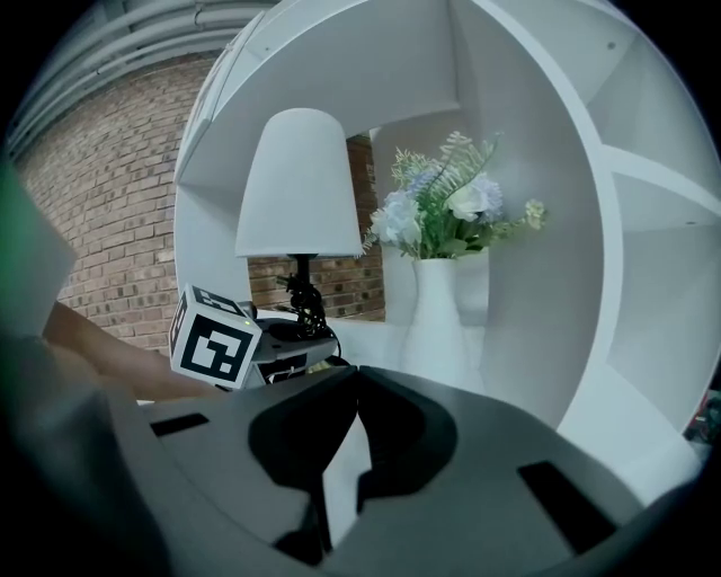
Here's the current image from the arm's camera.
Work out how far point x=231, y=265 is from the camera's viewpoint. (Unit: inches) 18.9 in
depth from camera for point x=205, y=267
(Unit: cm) 40.2 cm
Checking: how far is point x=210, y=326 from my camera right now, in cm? 10.5 cm
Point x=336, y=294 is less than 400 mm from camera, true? no
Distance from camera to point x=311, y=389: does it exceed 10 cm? no
